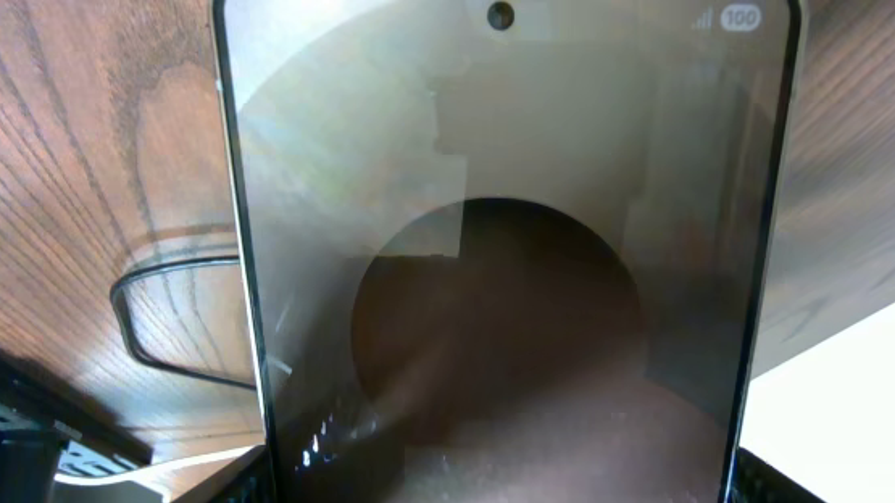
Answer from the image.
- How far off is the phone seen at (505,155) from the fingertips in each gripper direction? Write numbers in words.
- Zero centimetres left, then six centimetres up, then zero centimetres forward.
